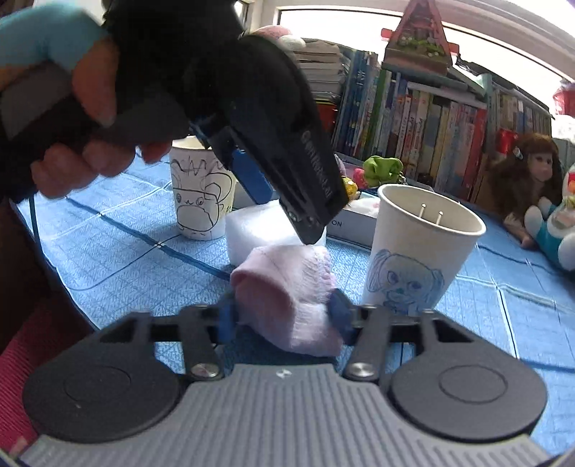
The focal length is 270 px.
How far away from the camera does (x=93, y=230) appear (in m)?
0.23

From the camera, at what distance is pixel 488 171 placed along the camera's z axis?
0.47 m

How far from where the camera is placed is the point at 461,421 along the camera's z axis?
0.03 m

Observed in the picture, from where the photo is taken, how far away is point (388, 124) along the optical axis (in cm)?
56.6

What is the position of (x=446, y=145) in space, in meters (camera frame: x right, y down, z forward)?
(0.386, -0.202, 0.535)

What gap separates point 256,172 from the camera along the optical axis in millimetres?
200

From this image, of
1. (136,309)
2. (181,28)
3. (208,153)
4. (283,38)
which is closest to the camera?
(181,28)

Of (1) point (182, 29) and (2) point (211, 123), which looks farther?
(2) point (211, 123)

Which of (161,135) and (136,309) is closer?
(161,135)

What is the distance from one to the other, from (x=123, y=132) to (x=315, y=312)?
0.12m

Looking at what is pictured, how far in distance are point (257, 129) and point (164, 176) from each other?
34.8cm

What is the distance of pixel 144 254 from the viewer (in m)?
0.21

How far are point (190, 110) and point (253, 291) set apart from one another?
8.9 cm

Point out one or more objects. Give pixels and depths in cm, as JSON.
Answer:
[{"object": "dog-drawn paper cup", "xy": [420, 259], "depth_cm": 13.7}, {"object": "blue tablecloth", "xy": [107, 251], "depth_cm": 20.8}, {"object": "pink cloth roll", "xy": [287, 291], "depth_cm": 12.1}]

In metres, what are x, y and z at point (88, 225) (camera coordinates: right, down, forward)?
(-0.217, -0.005, 0.238)

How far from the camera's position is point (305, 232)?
146 millimetres

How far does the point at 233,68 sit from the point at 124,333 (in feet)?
0.32

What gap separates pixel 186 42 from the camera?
0.07 metres
